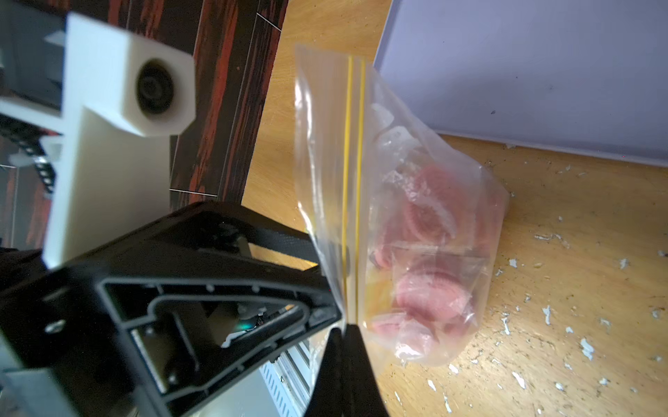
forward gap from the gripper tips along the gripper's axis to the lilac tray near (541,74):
14.8 centimetres
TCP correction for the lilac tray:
16.0 centimetres to the right, 9.3 centimetres up
